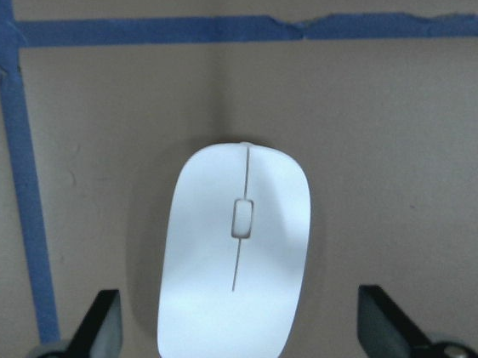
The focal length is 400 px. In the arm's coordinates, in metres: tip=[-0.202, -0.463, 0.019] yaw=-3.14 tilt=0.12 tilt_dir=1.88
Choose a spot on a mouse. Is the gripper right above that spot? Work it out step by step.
Mouse: pixel (236, 247)
Going straight down, the gripper lands at: (235, 288)
Error right in the image: about 0.000 m
Error up in the image: about 0.019 m
Image right, in the arm's axes = (cos(yaw), sin(yaw)) = (cos(-3.14), sin(-3.14)) = (-1.000, -0.002)
Image up, in the arm's axes = (-sin(yaw), cos(yaw)) = (0.002, -1.000)
Move = error right * image right + error up * image up = 0.000 * (-1.000, -0.002) + 0.019 * (0.002, -1.000) = (0.000, -0.019) m
Target = tip + move = (-0.202, -0.463) + (0.000, -0.019) = (-0.202, -0.482) m
Distance to move = sqrt(0.000^2 + (-0.019)^2) = 0.019 m
Lined up (within 0.02 m)? 0.019 < 0.02, so yes
